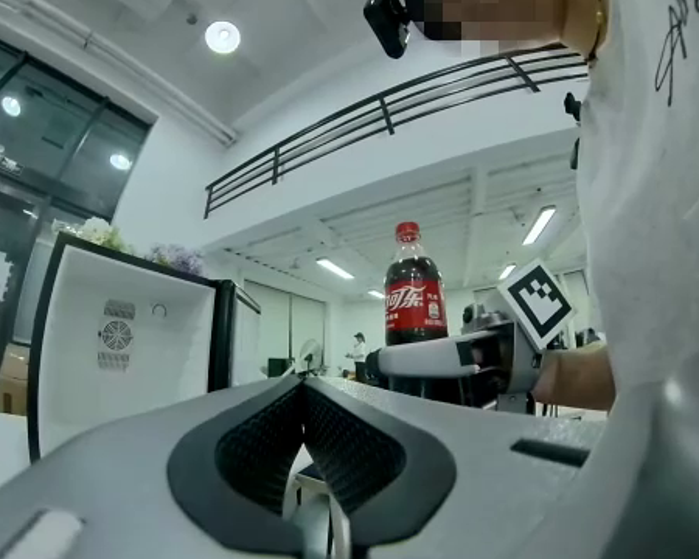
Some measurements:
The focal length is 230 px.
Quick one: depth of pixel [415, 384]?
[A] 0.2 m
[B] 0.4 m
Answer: [A] 0.2 m
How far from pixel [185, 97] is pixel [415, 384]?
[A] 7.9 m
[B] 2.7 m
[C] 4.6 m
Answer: [C] 4.6 m
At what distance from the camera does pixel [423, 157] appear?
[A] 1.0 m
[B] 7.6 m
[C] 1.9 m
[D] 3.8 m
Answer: [C] 1.9 m
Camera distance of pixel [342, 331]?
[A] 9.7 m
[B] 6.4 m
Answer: [B] 6.4 m
